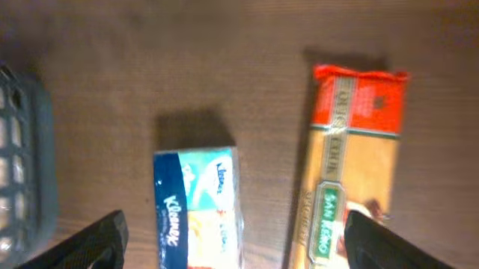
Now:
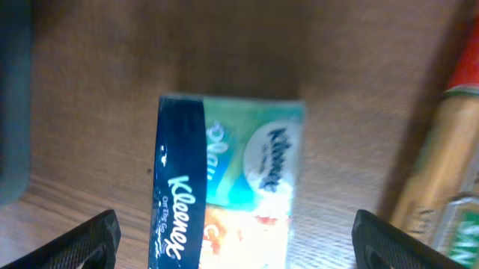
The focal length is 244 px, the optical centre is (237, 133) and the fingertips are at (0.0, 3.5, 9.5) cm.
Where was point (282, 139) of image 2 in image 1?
[222, 167]
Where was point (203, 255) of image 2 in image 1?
[190, 239]
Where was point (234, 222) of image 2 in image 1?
[204, 217]
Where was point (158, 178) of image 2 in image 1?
[157, 200]
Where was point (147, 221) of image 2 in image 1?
[151, 235]
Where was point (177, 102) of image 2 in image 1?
[163, 155]
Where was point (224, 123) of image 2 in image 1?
[191, 163]
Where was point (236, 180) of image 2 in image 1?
[202, 193]
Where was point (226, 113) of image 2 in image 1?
[191, 157]
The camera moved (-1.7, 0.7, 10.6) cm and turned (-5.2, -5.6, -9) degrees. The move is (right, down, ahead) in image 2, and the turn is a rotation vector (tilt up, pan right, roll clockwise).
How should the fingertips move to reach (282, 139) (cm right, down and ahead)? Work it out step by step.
Same point in image 1: (222, 167)
Lens distortion: small
With the camera's turn undone = (222, 167) rotated by (5.2, 5.6, 9) degrees = (242, 144)
Shift in x = 242 - 282 = -40 px
Pixels from centre = 242 - 237 = 5 px
Depth = (focal length · move right - pixels from centre · move ahead) / shift = (244 · (-1.7) - 5 · 10.6) / (-40) = (-414.8 - 53) / (-40) = -467.8 / (-40) = 11.7 cm
Right of the camera = (x - centre x) · depth / focal length = (282 - 237) · 11.7 / 244 = 2.2 cm
Down from the camera = (y - centre y) · depth / focal length = (139 - 133) · 11.7 / 244 = 0.3 cm
From the fingertips = (right, down, depth) - fingertips = (2.2, 0.3, 11.7) - (0.0, 3.5, 9.5) = (2.2, -3.2, 2.2) cm
Between the fingers? no
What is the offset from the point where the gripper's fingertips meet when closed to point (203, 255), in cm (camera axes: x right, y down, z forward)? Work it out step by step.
Same point in image 1: (190, 239)
Lens distortion: small
With the camera's turn undone = (190, 239) rotated by (5.2, 5.6, 9) degrees = (202, 206)
Shift in y = 206 - 255 = -49 px
Pixels from centre = 206 - 133 = 73 px
Depth = (focal length · move down - pixels from centre · move ahead) / shift = (244 · 0.7 - 73 · 10.6) / (-49) = (170.8 - 773.8) / (-49) = -603 / (-49) = 12.3 cm
Right of the camera = (x - centre x) · depth / focal length = (203 - 237) · 12.3 / 244 = -1.7 cm
Down from the camera = (y - centre y) · depth / focal length = (255 - 133) · 12.3 / 244 = 6.2 cm
From the fingertips = (right, down, depth) - fingertips = (-1.7, 6.2, 12.3) - (0.0, 3.5, 9.5) = (-1.7, 2.7, 2.8) cm
Between the fingers? no
